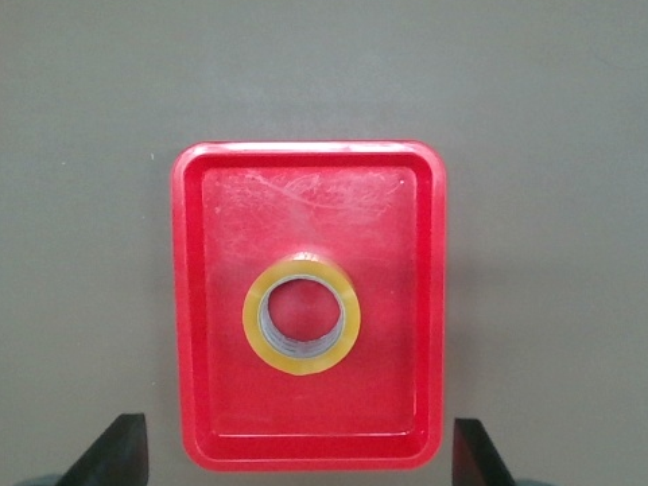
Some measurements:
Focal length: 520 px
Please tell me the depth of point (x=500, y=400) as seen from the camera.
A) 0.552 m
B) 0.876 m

A) 0.552 m

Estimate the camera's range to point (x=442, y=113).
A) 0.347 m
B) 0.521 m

B) 0.521 m

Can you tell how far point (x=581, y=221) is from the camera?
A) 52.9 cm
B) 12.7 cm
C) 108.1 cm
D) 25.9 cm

A) 52.9 cm

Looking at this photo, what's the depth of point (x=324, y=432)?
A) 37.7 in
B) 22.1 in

B) 22.1 in

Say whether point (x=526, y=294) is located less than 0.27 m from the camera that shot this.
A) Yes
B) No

B) No

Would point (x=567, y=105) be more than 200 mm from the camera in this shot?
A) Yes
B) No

A) Yes

